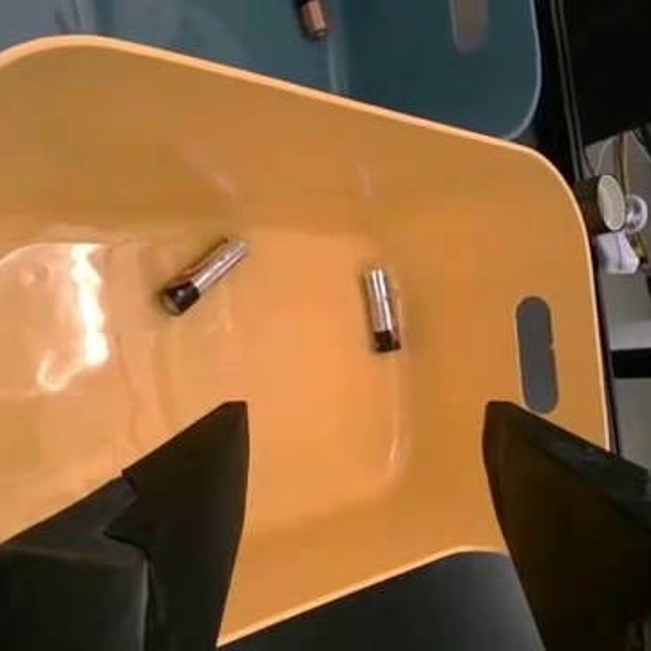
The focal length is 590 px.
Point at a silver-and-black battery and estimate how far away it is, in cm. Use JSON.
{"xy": [382, 306], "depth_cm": 34.4}
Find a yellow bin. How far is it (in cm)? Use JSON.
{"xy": [116, 152], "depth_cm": 19.9}
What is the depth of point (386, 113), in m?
0.206
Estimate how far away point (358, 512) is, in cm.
32.1
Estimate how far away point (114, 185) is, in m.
0.227
